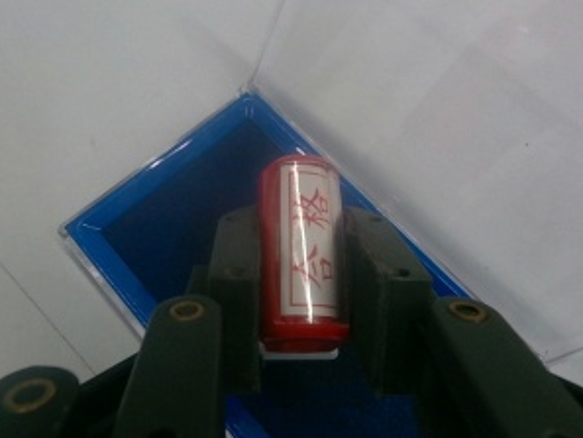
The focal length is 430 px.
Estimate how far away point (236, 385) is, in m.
0.08
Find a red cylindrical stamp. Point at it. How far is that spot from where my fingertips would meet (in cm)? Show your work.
Where the fingertips would meet: at (296, 244), depth ≈ 11.2 cm
Red cylindrical stamp: at (305, 327), depth ≈ 8.5 cm
Ahead = object depth - fingertip depth = 8.5 - 11.2 = -2.7 cm
Right of the fingertips ≈ 0.0 cm
Down from the fingertips ≈ 1.5 cm
Total distance = √(ahead² + right² + down²) = √((-2.7)² + 0.0² + 1.5²) = 3.1 cm
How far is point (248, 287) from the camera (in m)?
0.07
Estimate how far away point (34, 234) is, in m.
0.15
